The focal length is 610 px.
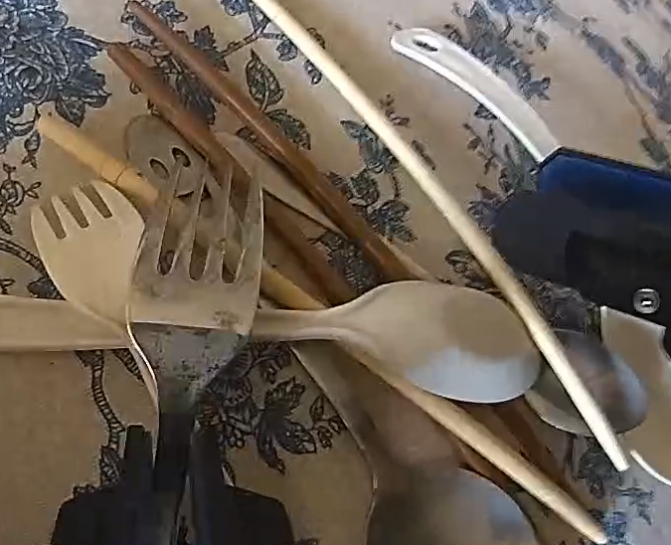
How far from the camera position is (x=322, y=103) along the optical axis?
0.178 m

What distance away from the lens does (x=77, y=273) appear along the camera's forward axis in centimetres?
13.0

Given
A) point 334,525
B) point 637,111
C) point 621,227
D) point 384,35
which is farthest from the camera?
point 637,111

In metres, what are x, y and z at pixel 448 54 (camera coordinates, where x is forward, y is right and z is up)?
(0.193, 0.040, 0.071)

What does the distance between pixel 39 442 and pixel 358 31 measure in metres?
0.157

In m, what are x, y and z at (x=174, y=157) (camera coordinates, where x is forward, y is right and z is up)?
(0.157, -0.042, 0.031)

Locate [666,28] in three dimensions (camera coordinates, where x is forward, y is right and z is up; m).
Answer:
(0.266, 0.179, 0.122)

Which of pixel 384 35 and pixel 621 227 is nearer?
pixel 621 227

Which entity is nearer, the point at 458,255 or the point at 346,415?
the point at 346,415

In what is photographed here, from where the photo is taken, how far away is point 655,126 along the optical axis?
0.230m

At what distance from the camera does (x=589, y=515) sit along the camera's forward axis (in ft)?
0.526

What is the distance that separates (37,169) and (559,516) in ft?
0.574

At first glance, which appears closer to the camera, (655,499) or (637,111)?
(655,499)

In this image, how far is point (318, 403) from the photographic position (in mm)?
148

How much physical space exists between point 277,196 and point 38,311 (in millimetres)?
69

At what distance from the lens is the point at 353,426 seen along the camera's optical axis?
149 millimetres

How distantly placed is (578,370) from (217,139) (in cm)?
12.1

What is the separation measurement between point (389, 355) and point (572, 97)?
0.138 meters

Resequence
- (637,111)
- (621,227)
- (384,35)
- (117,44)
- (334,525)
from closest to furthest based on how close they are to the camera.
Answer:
(621,227) < (334,525) < (117,44) < (384,35) < (637,111)

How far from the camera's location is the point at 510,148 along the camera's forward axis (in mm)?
196

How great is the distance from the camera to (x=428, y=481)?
0.151 metres

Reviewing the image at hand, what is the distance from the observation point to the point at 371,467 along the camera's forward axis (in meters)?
0.147

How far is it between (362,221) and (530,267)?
5.2 cm
